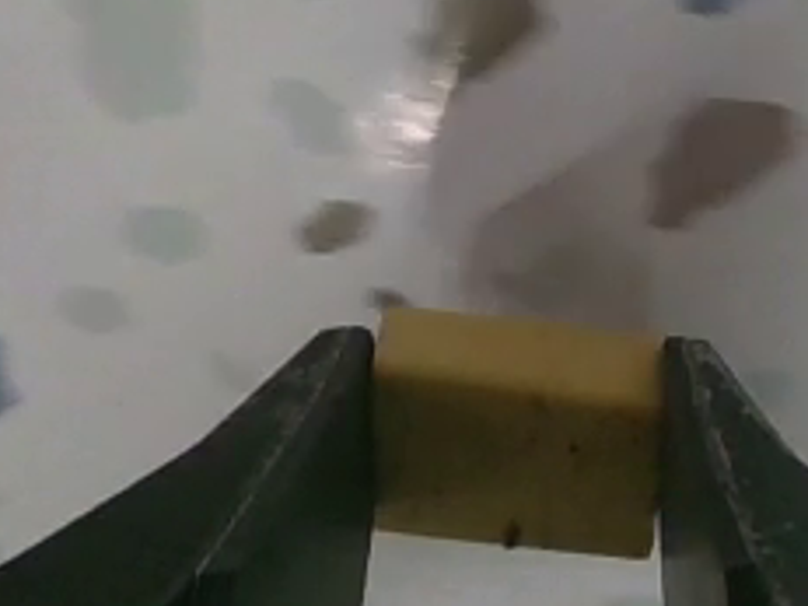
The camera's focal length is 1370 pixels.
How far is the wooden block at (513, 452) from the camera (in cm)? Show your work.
Physical span ≈ 2.5 cm
Edge pixels: (505, 546), (526, 319)
Apparent span = sqrt((526 - 505)^2 + (546 - 319)^2) = 228 px
Depth = focal length * physical span / apparent span = 1370 * 2.5 / 228 = 15.0 cm
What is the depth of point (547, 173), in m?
0.160
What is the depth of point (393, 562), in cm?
18.9
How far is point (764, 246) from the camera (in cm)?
16.0
